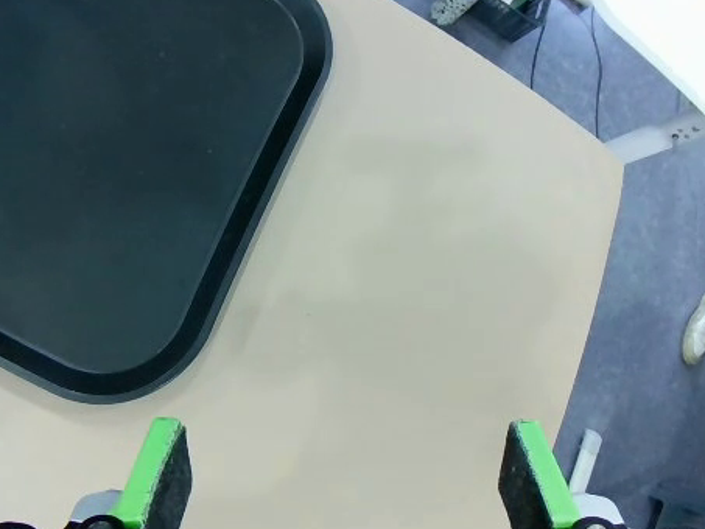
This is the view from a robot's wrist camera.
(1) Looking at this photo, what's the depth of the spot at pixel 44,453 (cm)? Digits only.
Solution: 24.5
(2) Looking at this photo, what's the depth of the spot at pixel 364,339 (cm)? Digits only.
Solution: 31.3
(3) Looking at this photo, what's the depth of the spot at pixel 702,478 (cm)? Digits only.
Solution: 156.9
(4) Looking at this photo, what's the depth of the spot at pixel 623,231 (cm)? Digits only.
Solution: 153.4
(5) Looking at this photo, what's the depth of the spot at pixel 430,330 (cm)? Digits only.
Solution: 32.7
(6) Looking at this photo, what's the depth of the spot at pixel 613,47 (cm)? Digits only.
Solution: 166.5
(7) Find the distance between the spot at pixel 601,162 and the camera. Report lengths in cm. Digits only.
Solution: 39.5
